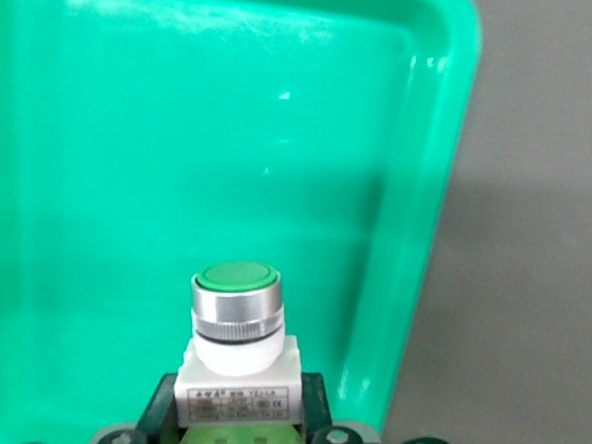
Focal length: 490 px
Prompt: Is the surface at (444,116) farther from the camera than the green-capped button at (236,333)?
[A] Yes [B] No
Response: [A] Yes

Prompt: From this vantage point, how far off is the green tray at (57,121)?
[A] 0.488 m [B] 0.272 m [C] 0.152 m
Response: [B] 0.272 m

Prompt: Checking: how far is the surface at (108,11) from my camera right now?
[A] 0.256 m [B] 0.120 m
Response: [A] 0.256 m

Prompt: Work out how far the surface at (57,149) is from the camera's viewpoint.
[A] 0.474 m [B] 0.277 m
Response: [B] 0.277 m

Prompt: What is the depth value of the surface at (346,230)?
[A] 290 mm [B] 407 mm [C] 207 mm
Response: [A] 290 mm

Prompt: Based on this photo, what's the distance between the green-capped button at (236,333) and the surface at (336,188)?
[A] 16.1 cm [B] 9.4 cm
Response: [A] 16.1 cm

